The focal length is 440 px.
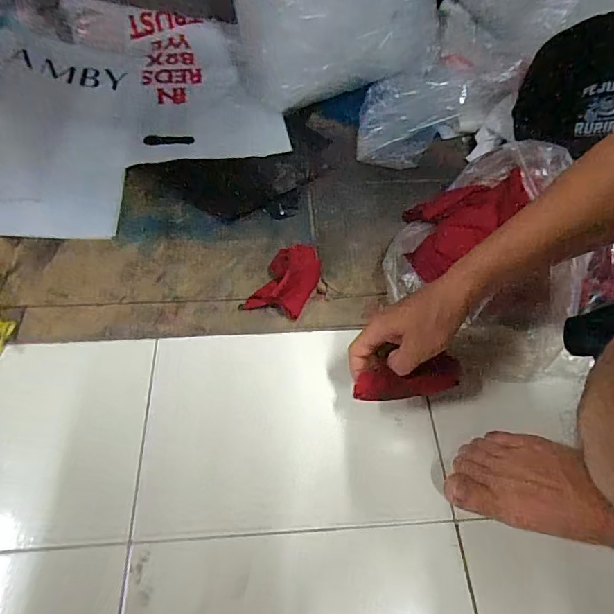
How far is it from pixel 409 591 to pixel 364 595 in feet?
0.132

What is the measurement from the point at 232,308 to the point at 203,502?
0.219 metres

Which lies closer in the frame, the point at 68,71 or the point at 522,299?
the point at 522,299

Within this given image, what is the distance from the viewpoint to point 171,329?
1.721ft

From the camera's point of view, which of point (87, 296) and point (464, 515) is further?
point (87, 296)

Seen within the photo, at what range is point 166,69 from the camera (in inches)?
30.88

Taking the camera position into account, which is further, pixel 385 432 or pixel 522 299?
pixel 522 299

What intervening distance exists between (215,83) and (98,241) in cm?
40.1

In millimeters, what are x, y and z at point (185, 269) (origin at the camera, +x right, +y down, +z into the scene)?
(-156, -48, 569)

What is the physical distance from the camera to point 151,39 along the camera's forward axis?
2.764 feet

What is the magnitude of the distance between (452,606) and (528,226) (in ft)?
1.073

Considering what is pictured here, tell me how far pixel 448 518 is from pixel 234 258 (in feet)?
1.263

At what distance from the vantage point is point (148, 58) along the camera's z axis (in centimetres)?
80.1

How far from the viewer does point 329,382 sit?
0.499 metres

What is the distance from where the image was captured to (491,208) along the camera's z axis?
547 mm

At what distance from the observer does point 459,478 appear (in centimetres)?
42.2

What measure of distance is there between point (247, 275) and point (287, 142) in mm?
243

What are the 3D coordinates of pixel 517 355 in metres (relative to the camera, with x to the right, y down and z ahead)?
(0.241, 0.056, 0.509)

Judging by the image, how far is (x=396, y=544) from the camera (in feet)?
1.341

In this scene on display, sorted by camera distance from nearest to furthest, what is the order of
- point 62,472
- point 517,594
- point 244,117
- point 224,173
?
point 517,594, point 62,472, point 224,173, point 244,117

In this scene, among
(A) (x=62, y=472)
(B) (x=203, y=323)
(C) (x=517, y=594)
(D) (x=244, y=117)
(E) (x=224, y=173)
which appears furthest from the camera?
(D) (x=244, y=117)

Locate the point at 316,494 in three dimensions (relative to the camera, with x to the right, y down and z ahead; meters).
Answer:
(0.009, 0.184, 0.435)

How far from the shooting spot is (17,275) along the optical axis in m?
0.554
